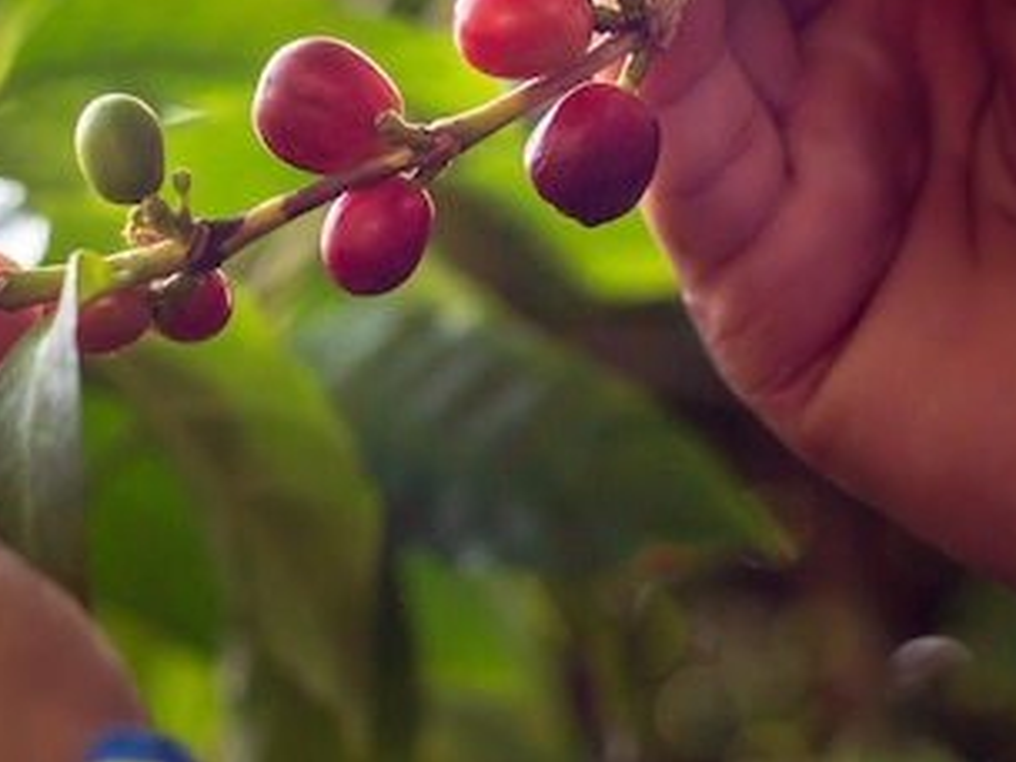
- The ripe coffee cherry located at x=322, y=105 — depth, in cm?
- Close to 32.5 centimeters.
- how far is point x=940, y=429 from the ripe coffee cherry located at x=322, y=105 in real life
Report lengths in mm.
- roughly 133 millimeters
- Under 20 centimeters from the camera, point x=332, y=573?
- No
